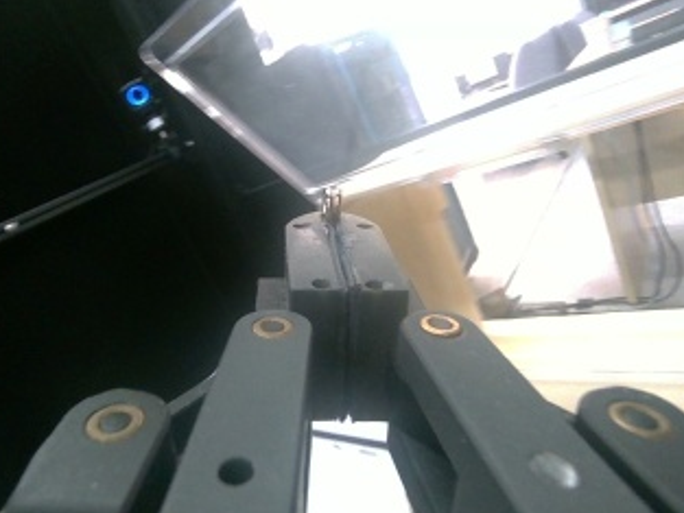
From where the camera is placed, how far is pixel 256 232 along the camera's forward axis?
5.106 ft

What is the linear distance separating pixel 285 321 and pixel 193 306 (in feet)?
4.670

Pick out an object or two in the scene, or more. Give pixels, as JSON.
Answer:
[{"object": "small metal latch", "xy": [333, 199]}]

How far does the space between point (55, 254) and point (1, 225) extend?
14.2 centimetres

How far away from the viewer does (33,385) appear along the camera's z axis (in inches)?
43.44

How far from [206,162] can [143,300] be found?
0.464 m

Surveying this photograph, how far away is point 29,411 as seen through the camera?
3.582 feet

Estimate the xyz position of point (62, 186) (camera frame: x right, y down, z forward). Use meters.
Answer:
(-0.734, -0.184, 1.176)

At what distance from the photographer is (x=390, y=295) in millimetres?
86

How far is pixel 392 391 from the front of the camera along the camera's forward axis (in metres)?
0.088

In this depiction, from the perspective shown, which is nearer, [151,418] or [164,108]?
[151,418]

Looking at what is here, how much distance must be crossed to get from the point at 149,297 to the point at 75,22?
78.0 cm

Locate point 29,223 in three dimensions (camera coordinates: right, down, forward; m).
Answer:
(-0.775, -0.082, 1.102)

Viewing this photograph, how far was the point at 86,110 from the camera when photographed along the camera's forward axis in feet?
4.033

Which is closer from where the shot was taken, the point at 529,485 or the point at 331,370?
the point at 529,485

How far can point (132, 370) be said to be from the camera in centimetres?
127.9

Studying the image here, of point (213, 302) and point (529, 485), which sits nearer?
point (529, 485)

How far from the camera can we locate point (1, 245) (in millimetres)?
1067
